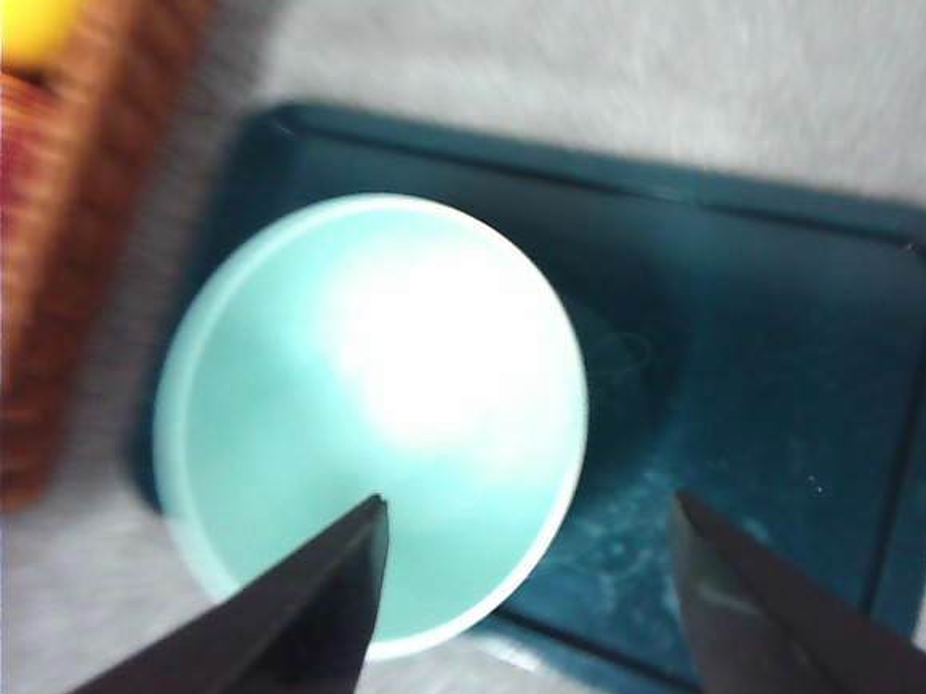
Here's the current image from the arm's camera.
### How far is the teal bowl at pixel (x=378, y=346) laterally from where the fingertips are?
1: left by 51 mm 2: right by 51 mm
1

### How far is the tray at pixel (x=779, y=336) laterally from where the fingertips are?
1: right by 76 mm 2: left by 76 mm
1

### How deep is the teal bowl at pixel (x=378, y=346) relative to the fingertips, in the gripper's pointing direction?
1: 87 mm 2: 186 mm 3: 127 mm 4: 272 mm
3

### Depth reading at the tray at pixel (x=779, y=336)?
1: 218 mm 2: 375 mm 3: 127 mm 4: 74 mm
1

